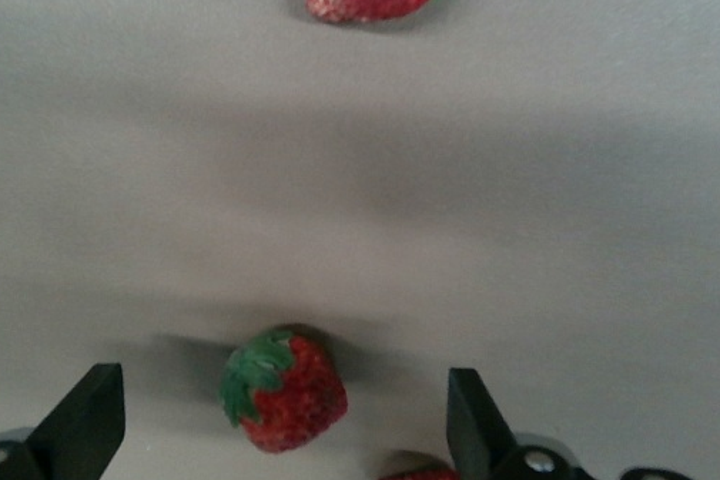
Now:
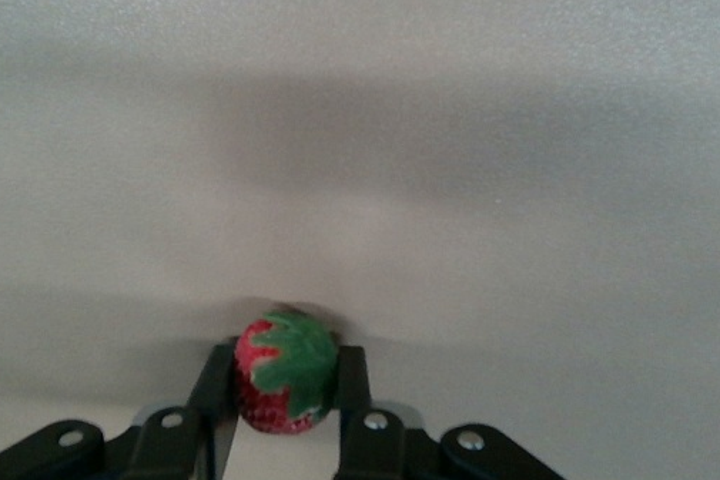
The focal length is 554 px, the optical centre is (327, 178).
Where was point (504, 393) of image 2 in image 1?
[629, 20]
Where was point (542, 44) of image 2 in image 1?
out of view
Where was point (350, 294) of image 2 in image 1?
out of view
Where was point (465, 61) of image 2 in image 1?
out of view
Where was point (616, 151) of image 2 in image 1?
out of view
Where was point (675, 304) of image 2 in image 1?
out of view
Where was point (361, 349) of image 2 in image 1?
on the gripper
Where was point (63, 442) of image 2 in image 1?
on the gripper
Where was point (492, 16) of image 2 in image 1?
out of view
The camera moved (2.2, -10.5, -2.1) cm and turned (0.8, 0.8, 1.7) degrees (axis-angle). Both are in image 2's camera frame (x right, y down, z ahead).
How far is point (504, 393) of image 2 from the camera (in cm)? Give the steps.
Match in image 1: (629, 20)
Lens distortion: small
Without the rotation = (629, 20) rotated by (-0.8, -0.8, -1.7) degrees = (613, 21)
Parallax in y = 21 − 393 = -372 px
Pixels from centre = 21 − 178 = -157 px
Depth = (focal length × move down − pixels from centre × move ahead) ÷ parallax = (554 × (-10.5) − (-157) × (-2.1)) ÷ (-372) = (-5817 − 329.7) ÷ (-372) = -6146.7 ÷ (-372) = 16.5 cm
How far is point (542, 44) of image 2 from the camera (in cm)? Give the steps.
Match in image 1: out of view, so can't triangulate
Depth by eye ≈ 13.6 cm
